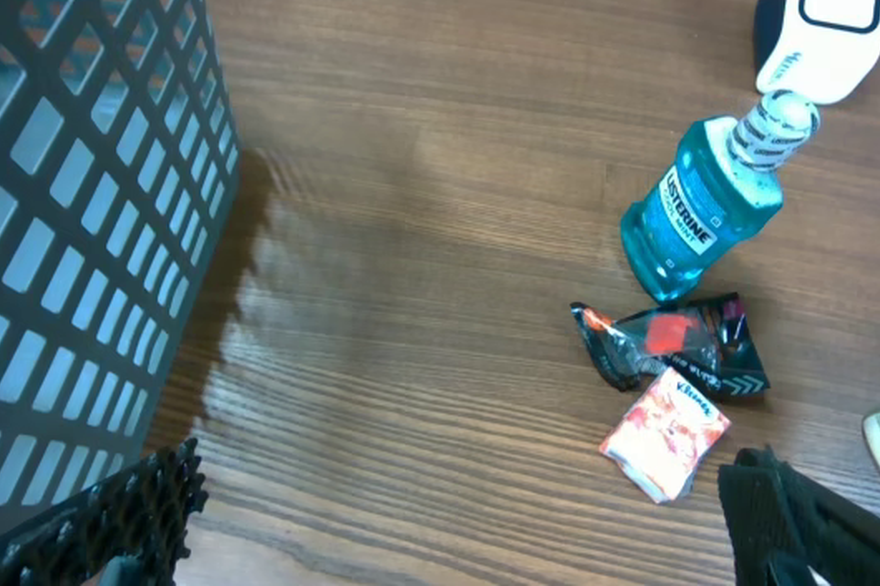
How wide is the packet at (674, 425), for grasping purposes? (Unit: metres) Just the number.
0.05
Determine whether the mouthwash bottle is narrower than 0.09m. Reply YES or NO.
YES
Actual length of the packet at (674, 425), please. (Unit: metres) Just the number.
0.07
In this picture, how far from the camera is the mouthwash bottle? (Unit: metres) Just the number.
0.32
